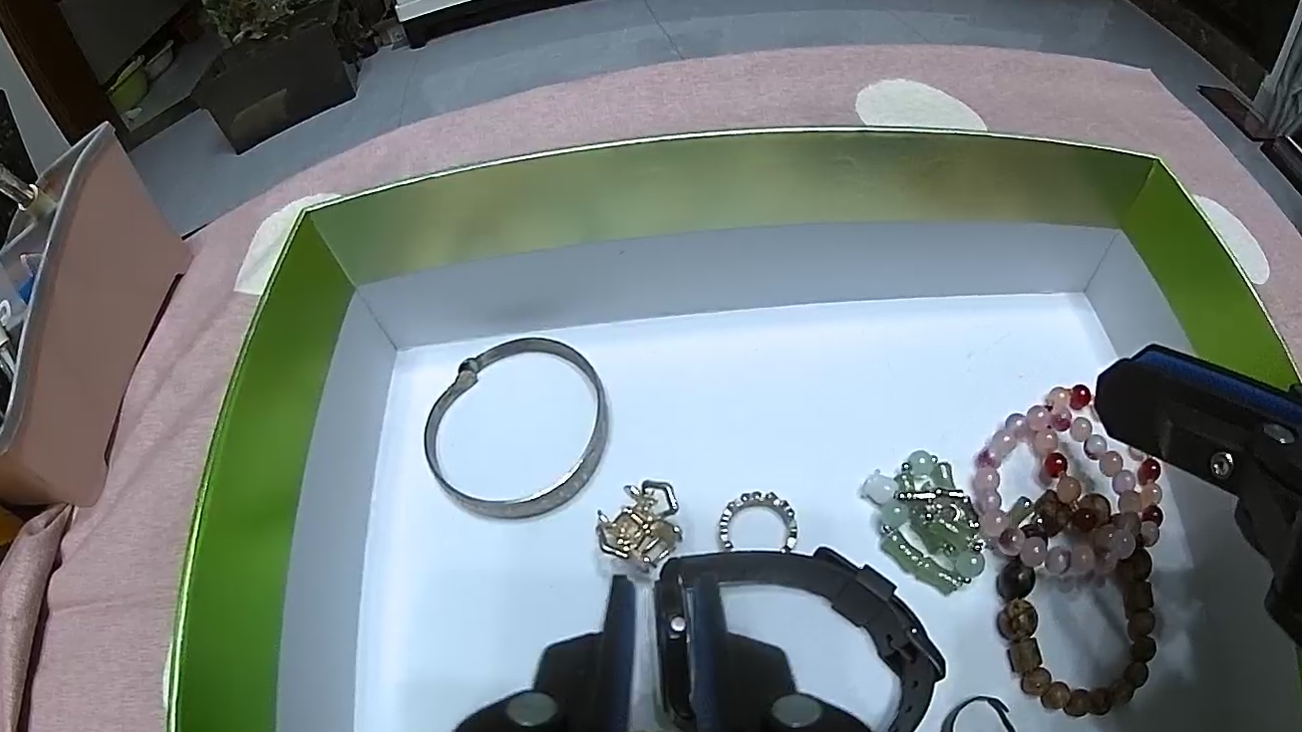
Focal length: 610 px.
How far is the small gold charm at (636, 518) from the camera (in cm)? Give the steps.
Real size ≈ 2.1 cm
Opposite edges: (633, 487), (643, 567)
Size in pixels = sqrt((643 - 633)^2 + (567 - 487)^2) = 81 px
Depth = focal length * real size / size in pixels = 610 * 2.1 / 81 = 15.8 cm
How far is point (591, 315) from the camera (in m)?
0.199
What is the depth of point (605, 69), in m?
1.113
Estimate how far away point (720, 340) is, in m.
0.198
